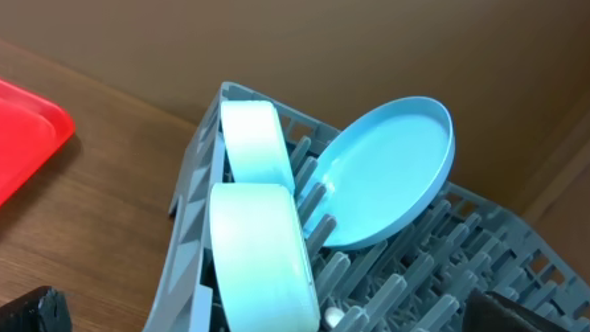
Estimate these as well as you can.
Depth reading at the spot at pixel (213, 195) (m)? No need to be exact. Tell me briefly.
0.26 m from the camera.
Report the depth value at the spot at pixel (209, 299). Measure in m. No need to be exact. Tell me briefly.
I'd estimate 0.21 m.
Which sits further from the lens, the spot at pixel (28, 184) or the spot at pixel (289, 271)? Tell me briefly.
The spot at pixel (28, 184), by depth.
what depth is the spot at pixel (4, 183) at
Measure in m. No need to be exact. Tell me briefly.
Its depth is about 0.33 m.
